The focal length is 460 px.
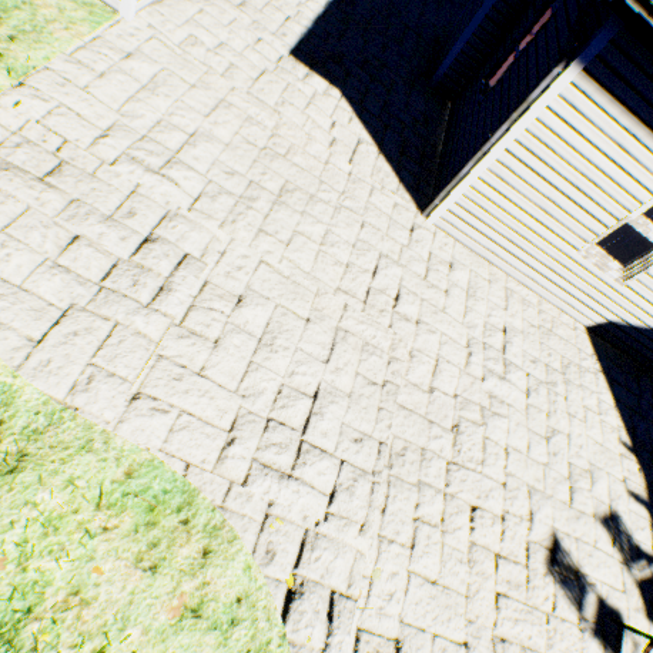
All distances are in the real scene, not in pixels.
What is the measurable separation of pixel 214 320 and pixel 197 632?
2660mm

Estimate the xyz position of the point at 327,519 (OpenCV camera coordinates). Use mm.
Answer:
(11, 1775, 4067)

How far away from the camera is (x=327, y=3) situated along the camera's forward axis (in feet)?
30.4

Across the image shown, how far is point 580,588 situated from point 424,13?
1252 centimetres

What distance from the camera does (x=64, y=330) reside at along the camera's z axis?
3879 mm

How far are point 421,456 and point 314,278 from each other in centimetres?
239

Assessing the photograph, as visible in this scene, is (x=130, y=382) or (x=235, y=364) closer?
(x=130, y=382)

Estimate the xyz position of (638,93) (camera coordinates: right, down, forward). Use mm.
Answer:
(3551, -2633, 5249)

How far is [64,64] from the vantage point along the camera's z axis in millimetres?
5342

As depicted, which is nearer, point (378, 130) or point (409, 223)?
point (409, 223)

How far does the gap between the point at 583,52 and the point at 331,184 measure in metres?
3.26

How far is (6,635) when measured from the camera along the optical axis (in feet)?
9.13

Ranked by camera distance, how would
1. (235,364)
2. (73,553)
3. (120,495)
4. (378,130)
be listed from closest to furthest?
(73,553), (120,495), (235,364), (378,130)

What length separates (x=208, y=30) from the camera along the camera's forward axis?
22.8 feet

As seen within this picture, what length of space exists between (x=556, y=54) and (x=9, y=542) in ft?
24.4

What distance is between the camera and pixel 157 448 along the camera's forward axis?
12.2 feet

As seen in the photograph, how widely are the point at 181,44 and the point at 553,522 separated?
7.86 metres

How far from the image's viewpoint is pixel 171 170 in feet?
17.4

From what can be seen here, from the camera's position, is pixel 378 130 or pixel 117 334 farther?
pixel 378 130

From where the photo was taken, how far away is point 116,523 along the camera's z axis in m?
3.34

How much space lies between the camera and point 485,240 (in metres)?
7.18

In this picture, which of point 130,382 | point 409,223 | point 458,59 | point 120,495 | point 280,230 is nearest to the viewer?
point 120,495

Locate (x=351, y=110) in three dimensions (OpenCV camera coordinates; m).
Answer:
(0.43, -3.54, 7.76)
